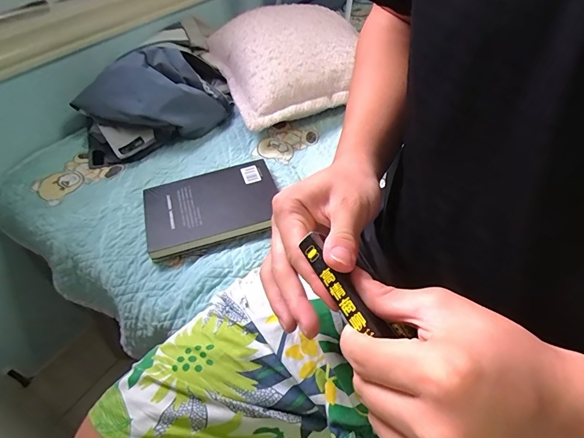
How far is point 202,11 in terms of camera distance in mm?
978

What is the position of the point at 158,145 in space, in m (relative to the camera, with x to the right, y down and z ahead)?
(-0.269, -0.148, 0.733)

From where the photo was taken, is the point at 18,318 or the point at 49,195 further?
the point at 18,318

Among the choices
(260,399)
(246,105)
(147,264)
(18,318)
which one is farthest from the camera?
(18,318)

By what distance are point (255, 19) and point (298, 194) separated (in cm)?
69.5

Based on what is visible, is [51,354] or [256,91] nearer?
[256,91]

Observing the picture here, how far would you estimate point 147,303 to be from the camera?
19.87 inches

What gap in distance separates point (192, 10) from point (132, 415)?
974 mm

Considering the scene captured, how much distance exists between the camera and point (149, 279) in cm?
52.3

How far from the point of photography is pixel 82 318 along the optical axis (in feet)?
3.325

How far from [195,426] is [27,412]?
861 millimetres

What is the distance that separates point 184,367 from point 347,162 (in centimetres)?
23.6

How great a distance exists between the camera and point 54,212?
2.066 ft

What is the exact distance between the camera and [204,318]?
1.228 ft

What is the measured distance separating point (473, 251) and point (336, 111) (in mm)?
641

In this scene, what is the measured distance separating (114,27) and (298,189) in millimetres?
797

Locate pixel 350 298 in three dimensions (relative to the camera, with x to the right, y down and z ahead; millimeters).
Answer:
(35, 47, 217)

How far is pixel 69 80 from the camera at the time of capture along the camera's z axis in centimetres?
83.7

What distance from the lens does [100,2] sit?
799 millimetres

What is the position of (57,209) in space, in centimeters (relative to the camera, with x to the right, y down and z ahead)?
(-40.9, -1.7, 63.4)

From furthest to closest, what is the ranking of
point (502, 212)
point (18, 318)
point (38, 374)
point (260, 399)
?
1. point (38, 374)
2. point (18, 318)
3. point (260, 399)
4. point (502, 212)

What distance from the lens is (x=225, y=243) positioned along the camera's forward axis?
550 mm

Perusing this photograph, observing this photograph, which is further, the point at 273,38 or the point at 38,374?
the point at 38,374
